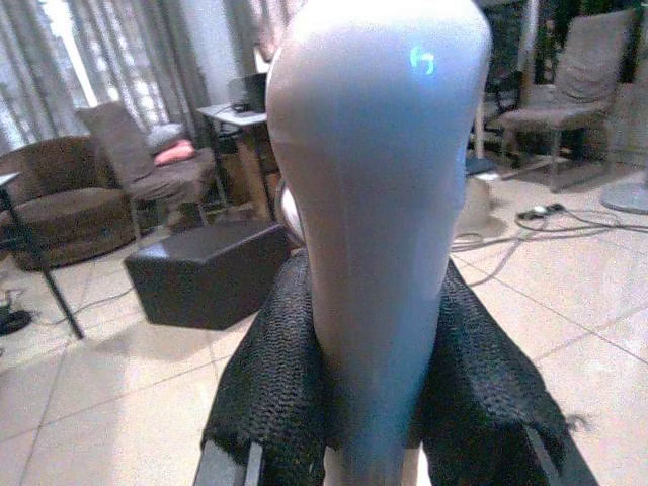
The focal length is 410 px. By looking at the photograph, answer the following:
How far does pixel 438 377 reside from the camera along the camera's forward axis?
65 mm

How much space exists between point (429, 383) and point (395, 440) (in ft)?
0.035

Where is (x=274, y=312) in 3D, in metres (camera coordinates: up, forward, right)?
(-0.011, 0.068, -0.009)

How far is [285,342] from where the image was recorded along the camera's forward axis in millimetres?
63

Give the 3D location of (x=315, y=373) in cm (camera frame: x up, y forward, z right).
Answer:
(-2.0, 6.3, -0.2)

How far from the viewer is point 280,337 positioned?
6.4 centimetres

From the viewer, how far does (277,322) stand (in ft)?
0.217

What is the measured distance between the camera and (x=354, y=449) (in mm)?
65

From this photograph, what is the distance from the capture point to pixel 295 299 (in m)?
0.069

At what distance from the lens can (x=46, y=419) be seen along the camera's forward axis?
1177mm

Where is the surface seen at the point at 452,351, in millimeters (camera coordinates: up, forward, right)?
(-16, 63, 19)

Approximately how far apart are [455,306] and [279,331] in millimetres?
29

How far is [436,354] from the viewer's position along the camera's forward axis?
0.065 m

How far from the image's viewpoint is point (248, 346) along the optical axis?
6.7 centimetres
